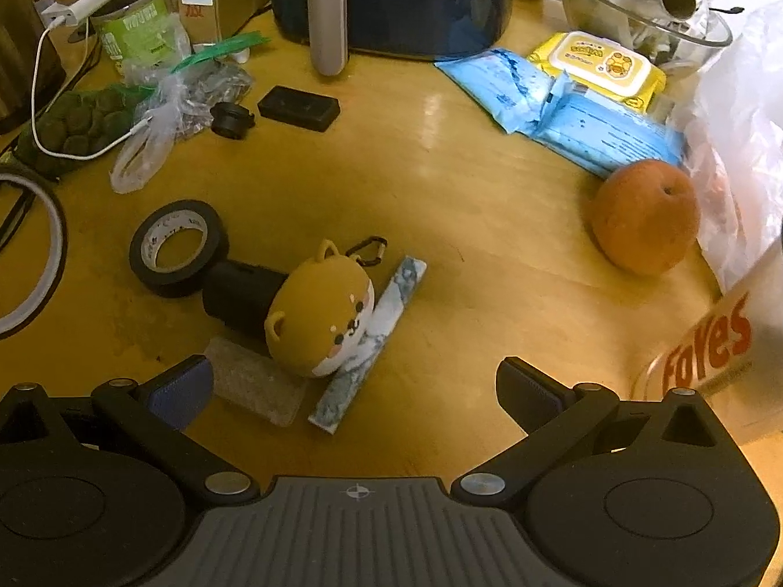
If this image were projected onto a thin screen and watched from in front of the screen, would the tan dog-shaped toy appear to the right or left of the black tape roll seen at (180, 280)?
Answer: right
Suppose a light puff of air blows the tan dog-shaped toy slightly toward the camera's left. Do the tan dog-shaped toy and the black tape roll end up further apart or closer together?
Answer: closer together
